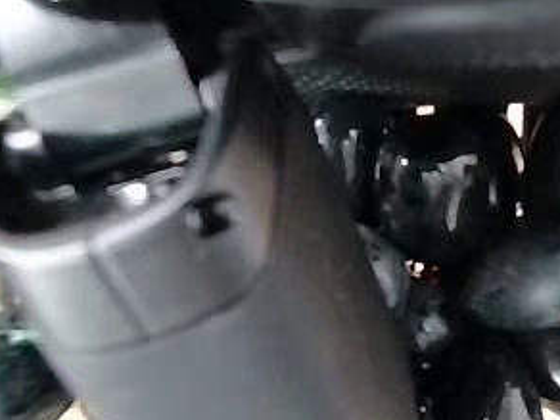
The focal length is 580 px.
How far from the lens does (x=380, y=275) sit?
86 millimetres

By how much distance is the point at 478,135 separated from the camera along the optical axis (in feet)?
0.273

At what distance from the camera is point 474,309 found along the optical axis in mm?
85

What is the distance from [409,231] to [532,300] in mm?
21

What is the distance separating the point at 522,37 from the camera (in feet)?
0.202

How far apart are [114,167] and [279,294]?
0.021 meters

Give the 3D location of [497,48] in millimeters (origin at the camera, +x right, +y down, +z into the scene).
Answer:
(25, -19, 65)

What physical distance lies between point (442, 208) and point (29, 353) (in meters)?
0.067

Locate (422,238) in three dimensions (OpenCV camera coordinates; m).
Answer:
(0.022, 0.004, 0.087)

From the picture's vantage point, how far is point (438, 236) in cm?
8.6

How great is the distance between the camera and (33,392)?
0.309 feet

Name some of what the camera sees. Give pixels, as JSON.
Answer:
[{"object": "dark berries", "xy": [549, 277]}]

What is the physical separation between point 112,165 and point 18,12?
1.5 centimetres

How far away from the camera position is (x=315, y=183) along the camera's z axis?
2.48 inches

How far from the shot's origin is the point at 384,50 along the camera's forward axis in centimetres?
7.0
